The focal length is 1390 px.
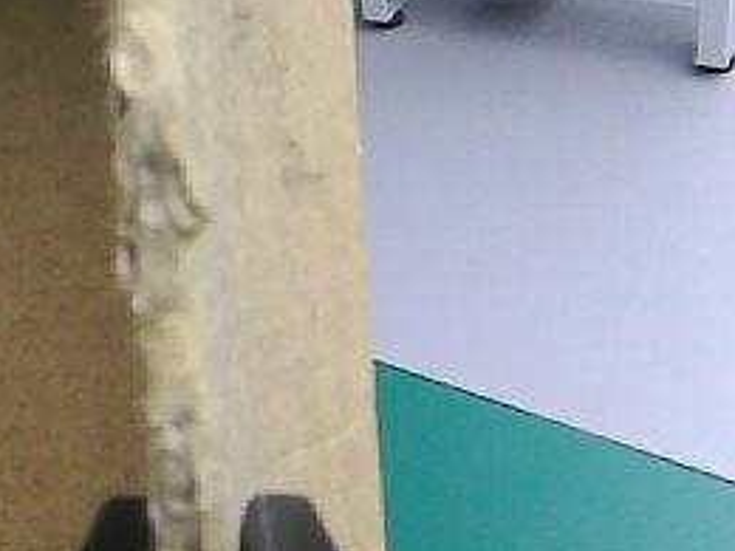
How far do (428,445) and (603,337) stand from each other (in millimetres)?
1346

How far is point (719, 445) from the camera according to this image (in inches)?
73.02

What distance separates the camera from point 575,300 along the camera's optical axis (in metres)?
2.08

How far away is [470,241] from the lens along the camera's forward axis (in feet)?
7.23

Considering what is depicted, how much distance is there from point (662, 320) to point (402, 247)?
416 mm

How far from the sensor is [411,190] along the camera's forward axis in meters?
2.32

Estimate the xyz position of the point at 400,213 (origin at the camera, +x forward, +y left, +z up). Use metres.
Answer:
(2.280, -0.052, 0.101)

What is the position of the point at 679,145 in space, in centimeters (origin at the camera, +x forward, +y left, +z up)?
(231.9, -49.4, 21.0)

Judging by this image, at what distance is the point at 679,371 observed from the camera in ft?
6.42

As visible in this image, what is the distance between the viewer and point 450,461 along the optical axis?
693 mm

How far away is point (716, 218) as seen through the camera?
7.136ft

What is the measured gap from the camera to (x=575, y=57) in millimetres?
2547

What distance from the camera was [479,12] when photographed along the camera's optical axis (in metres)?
2.70

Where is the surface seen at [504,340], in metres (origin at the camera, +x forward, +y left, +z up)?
(2.036, -0.193, -0.092)

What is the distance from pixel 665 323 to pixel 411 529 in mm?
1415

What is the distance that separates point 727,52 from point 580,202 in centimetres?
44.8
